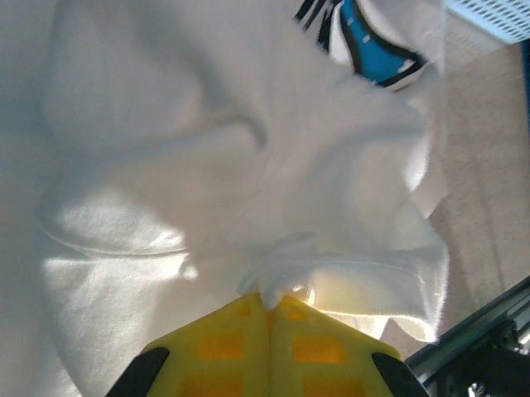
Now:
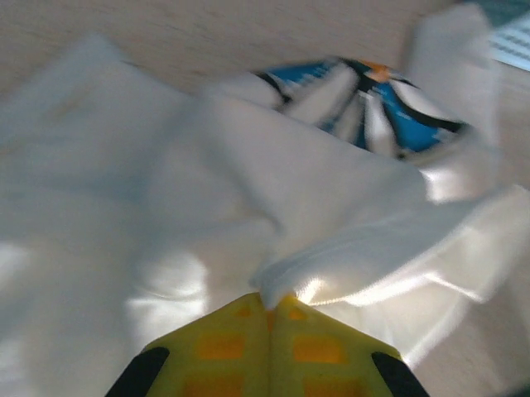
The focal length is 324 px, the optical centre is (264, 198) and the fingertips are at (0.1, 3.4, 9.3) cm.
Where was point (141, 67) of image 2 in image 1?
out of view
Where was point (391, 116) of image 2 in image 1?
[352, 37]
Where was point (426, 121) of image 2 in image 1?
[390, 47]
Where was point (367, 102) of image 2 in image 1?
[332, 13]
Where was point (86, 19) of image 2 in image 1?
out of view
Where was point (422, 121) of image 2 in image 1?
[385, 46]
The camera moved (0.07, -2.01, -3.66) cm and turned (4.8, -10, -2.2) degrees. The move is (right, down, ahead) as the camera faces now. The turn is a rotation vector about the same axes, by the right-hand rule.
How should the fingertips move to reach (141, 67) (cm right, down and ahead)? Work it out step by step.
Same point in image 1: out of view, so can't triangulate
Depth by eye: about 22.4 cm
Right of the camera: about -8.7 cm
Down from the camera: about -9.2 cm
Offset = (right, down, depth) - fingertips = (-8.7, -9.2, 22.4) - (0.1, 3.4, 9.3) = (-8.8, -12.6, 13.1) cm
Between the fingers? no
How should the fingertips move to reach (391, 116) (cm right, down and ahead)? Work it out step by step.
Same point in image 1: (352, 37)
Lens distortion: small
With the camera's turn undone = (352, 37) rotated by (-4.8, 10, 2.2) degrees = (418, 65)
Shift in y = 65 - 116 = -51 px
Pixels from centre = 65 - 198 = -133 px
Depth = (focal length * move down - pixels from centre * move ahead) / shift = (324 * (-2.01) - (-133) * (-3.66)) / (-51) = (-651.24 - 486.78) / (-51) = -1138.02 / (-51) = 22.3 cm
Right of the camera = (x - centre x) * depth / focal length = (391 - 264) * 22.3 / 324 = 8.7 cm
Down from the camera = (y - centre y) * depth / focal length = (116 - 198) * 22.3 / 324 = -5.6 cm
Offset = (right, down, depth) - fingertips = (8.7, -5.6, 22.3) - (0.1, 3.4, 9.3) = (8.6, -9.0, 13.0) cm
Between the fingers? no
